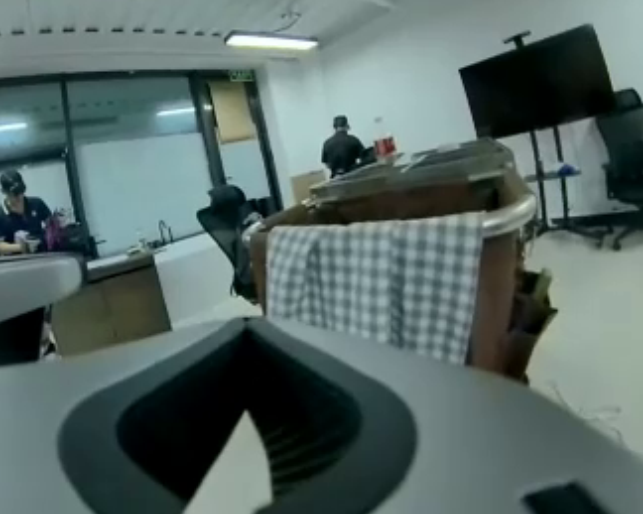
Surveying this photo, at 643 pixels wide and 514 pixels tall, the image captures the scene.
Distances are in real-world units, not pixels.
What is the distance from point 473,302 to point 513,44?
10.631 ft

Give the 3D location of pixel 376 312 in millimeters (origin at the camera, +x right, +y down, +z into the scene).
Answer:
(65, 66, 376)

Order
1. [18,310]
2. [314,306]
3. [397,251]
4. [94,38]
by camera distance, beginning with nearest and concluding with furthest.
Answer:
[18,310] → [397,251] → [314,306] → [94,38]

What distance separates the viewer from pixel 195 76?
9.967ft

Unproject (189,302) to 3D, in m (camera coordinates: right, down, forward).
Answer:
(-1.158, 0.459, 2.604)

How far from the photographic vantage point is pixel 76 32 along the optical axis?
1690mm

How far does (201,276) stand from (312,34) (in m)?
3.34

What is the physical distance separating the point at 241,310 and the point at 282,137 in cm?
223.9

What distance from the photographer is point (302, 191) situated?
3915mm

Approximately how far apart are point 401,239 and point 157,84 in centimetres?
370.4

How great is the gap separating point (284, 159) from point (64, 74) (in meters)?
2.92

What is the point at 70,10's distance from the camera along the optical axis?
4.456 ft

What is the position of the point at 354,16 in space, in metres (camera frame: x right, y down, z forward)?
(0.575, -2.926, 3.018)

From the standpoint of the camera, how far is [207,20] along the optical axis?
2.34 meters

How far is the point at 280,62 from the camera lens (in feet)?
11.31

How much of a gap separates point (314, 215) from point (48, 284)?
0.57m

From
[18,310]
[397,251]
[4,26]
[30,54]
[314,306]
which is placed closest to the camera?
[18,310]

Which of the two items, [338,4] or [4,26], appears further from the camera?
[338,4]

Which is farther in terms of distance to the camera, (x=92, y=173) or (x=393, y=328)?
(x=92, y=173)

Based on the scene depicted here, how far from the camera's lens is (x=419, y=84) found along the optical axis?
9.733 ft

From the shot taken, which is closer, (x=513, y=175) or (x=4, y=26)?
(x=513, y=175)

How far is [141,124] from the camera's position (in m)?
2.72

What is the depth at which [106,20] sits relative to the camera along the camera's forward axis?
5.615 feet
